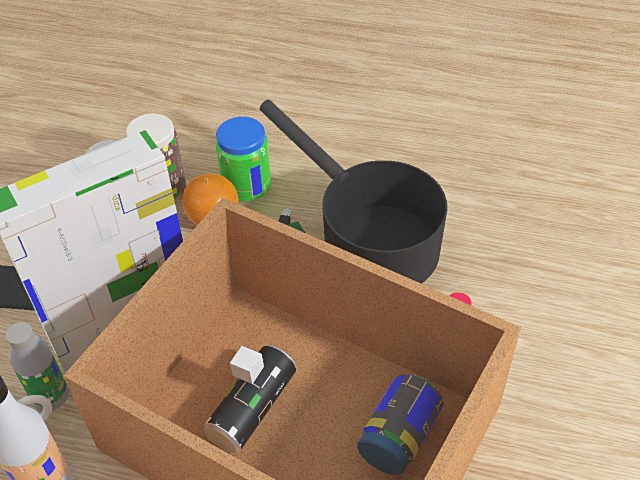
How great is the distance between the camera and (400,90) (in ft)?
4.876

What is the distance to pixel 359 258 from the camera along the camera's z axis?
1.032m

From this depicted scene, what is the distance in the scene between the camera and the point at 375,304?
1.061m

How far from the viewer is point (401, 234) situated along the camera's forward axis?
4.176ft

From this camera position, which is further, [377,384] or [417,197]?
[417,197]

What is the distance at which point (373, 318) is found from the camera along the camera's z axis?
1085 mm

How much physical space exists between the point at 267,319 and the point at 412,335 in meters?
0.218

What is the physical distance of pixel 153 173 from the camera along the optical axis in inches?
39.00

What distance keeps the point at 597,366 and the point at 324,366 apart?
352 millimetres

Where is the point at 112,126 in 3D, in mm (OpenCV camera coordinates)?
(-343, -187, 1444)

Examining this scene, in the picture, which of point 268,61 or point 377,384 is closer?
point 377,384

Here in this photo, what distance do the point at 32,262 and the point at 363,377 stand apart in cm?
43.0

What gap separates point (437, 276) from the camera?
4.024 ft

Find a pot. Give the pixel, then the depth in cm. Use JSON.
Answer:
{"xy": [377, 207], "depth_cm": 130.8}

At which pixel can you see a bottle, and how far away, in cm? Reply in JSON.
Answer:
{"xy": [36, 365], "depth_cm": 102.9}

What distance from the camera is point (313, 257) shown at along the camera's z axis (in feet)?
3.482

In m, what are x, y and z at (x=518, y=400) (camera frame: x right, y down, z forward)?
(0.249, 0.201, 1.097)

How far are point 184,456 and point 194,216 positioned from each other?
0.432 metres

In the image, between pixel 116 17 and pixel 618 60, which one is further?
pixel 116 17
